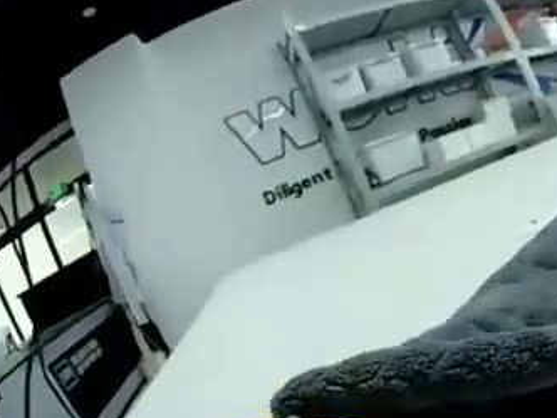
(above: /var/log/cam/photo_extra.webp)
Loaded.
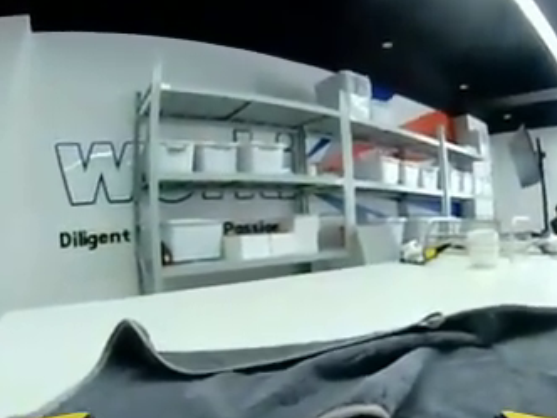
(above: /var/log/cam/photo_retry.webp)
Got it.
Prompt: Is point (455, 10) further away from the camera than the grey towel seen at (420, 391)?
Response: yep

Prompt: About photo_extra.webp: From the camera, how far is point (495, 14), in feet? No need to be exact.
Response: 6

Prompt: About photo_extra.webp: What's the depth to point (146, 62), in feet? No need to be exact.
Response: 8

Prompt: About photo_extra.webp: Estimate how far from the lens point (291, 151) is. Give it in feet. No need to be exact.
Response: 9

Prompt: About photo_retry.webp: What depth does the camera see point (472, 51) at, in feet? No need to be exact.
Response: 10

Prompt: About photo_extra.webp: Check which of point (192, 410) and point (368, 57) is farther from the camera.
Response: point (368, 57)

